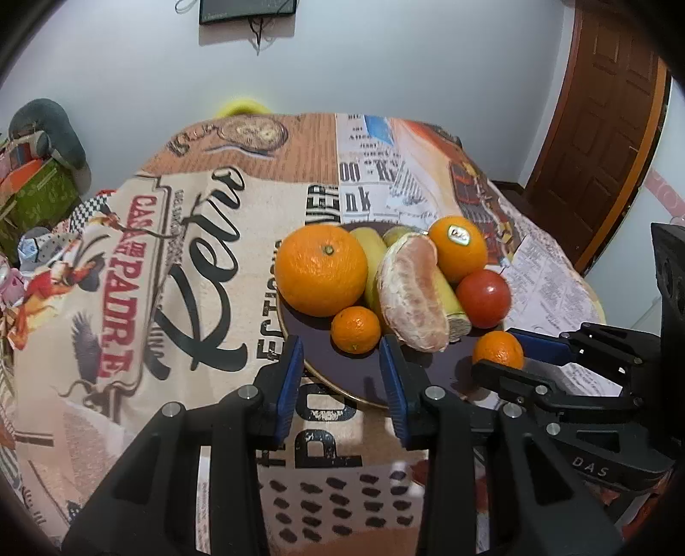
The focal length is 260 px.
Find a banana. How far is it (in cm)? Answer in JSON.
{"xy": [453, 308], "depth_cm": 18.4}
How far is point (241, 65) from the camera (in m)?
0.799
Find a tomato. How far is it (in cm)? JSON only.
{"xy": [483, 297], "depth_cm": 18.3}
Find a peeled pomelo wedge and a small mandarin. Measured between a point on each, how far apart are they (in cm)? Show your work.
Peeled pomelo wedge: pixel (413, 294), depth ≈ 15.8 cm
Small mandarin: pixel (355, 329), depth ≈ 16.7 cm
Difference across the image ≈ 4.2 cm
Depth difference = 16.7 - 15.8 = 0.9 cm
Straight-line distance = √(difference across the image² + depth difference²) = √(4.2² + 0.9²) = 4.3 cm
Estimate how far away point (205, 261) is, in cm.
22.8
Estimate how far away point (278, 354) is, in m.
0.178
